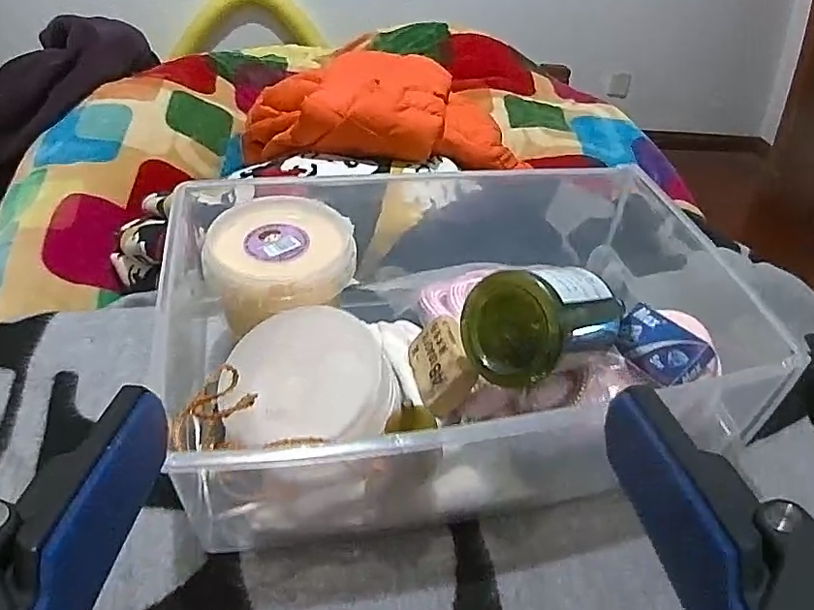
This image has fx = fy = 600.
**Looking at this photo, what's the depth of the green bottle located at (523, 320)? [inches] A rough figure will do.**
about 8in

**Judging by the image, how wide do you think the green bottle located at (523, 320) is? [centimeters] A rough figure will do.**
about 3cm

